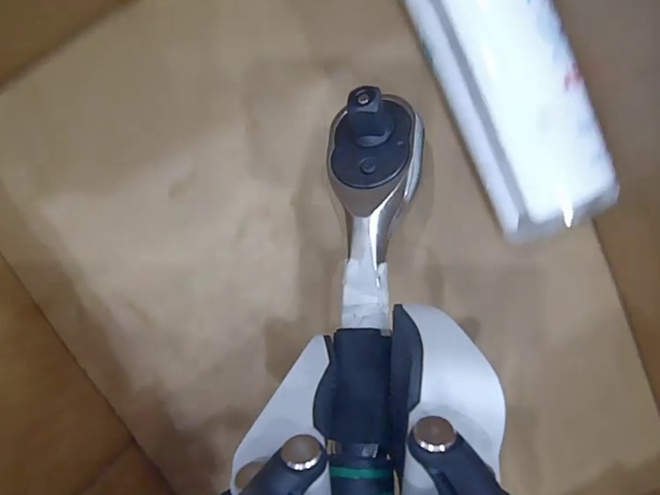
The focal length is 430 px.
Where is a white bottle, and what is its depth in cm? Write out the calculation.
Location: (509, 90)
Opposite edges: (426, 57), (556, 7)
Size in pixels = √((556 − 426)² + (57 − 7)²) = 139 px
Physical size ≈ 4.4 cm
Depth = focal length × physical size ÷ size in pixels = 430 × 4.4 ÷ 139 = 13.6 cm
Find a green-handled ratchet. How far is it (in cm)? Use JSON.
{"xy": [373, 151], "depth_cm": 12.6}
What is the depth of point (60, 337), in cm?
17.3
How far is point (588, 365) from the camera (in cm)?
19.0
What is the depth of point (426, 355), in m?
0.107
